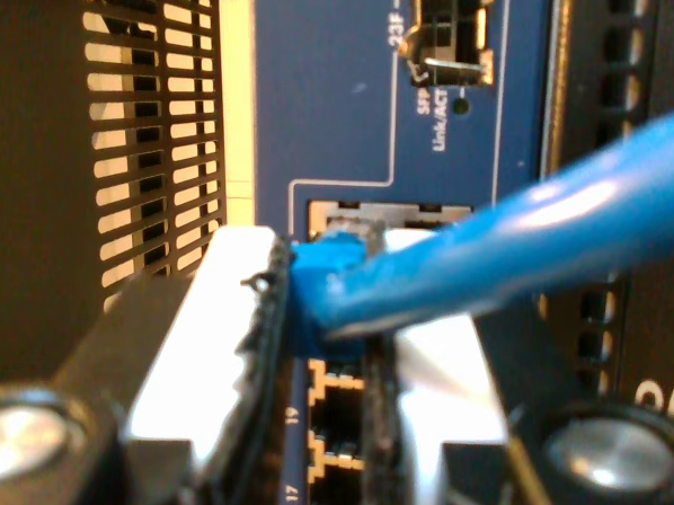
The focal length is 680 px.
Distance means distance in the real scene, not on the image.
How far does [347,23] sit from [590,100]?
3.7cm

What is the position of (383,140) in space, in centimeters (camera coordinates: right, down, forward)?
(0.7, -1.7, 10.6)

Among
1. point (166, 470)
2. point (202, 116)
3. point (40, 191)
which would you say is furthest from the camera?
point (202, 116)

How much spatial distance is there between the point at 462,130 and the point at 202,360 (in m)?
0.053

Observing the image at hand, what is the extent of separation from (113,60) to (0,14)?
8.6 cm

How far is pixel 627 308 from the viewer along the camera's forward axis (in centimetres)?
9.5

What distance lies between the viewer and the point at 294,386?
0.116 metres

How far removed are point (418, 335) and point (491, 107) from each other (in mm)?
39

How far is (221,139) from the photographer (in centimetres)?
51.8

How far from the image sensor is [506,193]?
0.341 feet

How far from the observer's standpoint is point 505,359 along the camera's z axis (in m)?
0.077

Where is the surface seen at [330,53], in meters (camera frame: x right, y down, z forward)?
(-0.001, -0.030, 0.105)

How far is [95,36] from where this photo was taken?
33.9cm

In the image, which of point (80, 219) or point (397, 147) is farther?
point (80, 219)

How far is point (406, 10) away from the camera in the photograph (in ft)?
0.333

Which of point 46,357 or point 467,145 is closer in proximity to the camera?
point 467,145

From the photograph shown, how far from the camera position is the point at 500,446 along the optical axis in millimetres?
63

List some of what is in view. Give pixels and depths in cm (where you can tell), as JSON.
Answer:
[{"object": "cable", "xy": [508, 249]}, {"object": "blue switch", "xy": [339, 109], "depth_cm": 10.6}]
